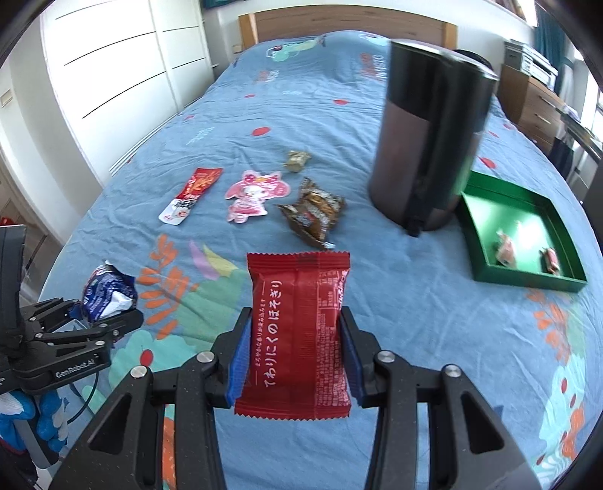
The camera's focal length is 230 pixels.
[request] Now determine: the spot at pixel (363, 138) or the spot at pixel (289, 262), which is farther from the camera? Answer in JSON.
[reply] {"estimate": "spot at pixel (363, 138)"}
[request] What's the range from the camera to the spot at pixel (330, 122)? Use cm. Round it. Answer in JSON.
[reply] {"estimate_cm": 48}
[request] Tell me if the spot at pixel (256, 292) is nearer to the camera than 17 cm. Answer in JSON.
[reply] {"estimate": true}
[request] Let me know the depth of the spot at pixel (304, 294). Use cm. Round it. Answer in JSON.
[reply] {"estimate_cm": 11}
[request] Verify: the spot at pixel (355, 215) has smaller depth from the camera than the spot at pixel (196, 290). Answer in JSON.
[reply] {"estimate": false}
[request] Report the point-to-point distance between the spot at pixel (355, 215) and the spot at pixel (289, 262). Use cm. Round it. Answer in JSON.
[reply] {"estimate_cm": 21}
[request] Q: distance between the spot at pixel (304, 294) and the spot at pixel (363, 138)? Use cm. Round it. Answer in JSON.
[reply] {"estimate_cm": 42}
